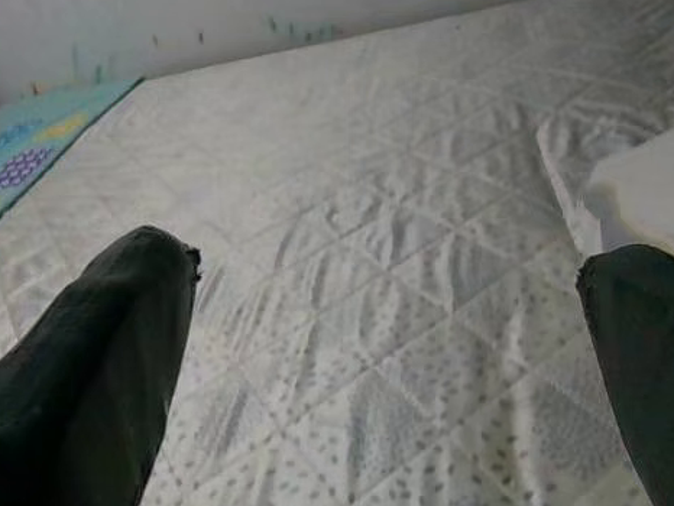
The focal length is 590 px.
the surface at (459, 190) depth (from camera): 72.5 centimeters
the surface at (504, 359) z-depth: 51.2 centimeters
spatial distance the surface at (459, 190) to the surface at (237, 326): 31.4 centimeters
true distance the surface at (570, 444) to the surface at (313, 295): 30.2 centimeters
true distance the surface at (52, 179) to the surface at (504, 359): 94.1 centimeters
more remote of the surface at (52, 179) and the surface at (177, 200): the surface at (52, 179)
